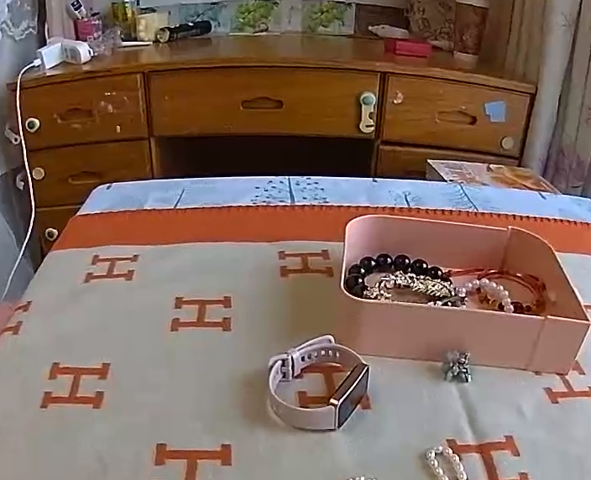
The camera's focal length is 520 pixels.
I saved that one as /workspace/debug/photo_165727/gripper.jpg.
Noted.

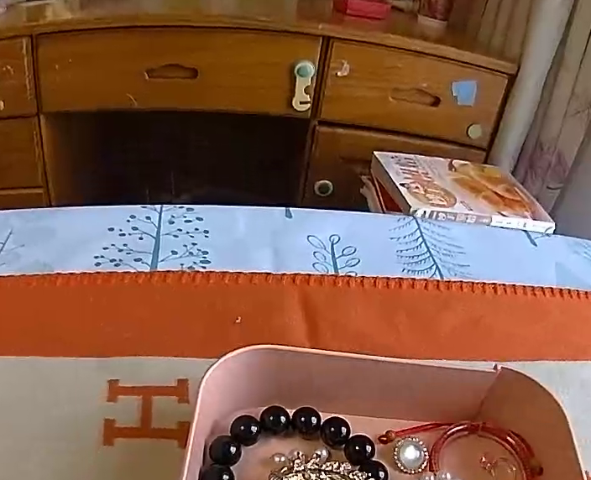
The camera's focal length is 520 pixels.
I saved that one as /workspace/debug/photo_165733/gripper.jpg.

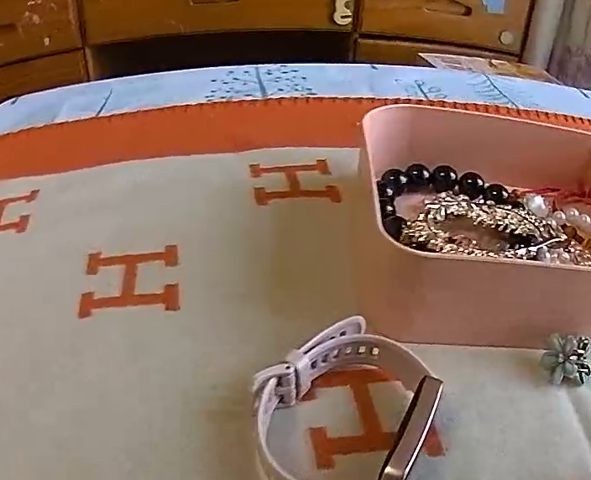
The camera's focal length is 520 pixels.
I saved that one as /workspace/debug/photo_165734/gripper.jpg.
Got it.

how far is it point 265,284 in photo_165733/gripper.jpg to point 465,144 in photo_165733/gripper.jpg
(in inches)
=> 28 inches
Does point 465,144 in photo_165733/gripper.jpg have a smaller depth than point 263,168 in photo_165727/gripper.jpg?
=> Yes
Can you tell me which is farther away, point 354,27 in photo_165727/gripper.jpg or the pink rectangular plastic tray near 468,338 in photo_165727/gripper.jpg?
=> Point 354,27 in photo_165727/gripper.jpg
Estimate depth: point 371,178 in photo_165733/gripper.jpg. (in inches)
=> 32 inches
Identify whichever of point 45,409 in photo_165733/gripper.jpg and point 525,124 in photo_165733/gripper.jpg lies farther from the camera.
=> Point 525,124 in photo_165733/gripper.jpg
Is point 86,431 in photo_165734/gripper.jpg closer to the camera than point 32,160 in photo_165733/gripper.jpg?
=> Yes
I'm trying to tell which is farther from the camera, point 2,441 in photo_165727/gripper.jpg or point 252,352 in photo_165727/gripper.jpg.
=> Point 252,352 in photo_165727/gripper.jpg
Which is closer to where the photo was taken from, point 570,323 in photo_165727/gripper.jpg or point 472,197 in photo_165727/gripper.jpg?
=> Point 570,323 in photo_165727/gripper.jpg
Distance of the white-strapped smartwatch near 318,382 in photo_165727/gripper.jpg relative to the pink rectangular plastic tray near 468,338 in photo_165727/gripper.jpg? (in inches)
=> 4 inches
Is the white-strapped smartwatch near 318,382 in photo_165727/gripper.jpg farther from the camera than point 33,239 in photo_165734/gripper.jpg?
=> Yes
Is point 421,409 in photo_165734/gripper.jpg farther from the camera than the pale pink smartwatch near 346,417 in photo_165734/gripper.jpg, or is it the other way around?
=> The pale pink smartwatch near 346,417 in photo_165734/gripper.jpg
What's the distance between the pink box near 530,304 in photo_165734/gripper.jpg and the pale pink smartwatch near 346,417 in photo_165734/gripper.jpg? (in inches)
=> 3 inches
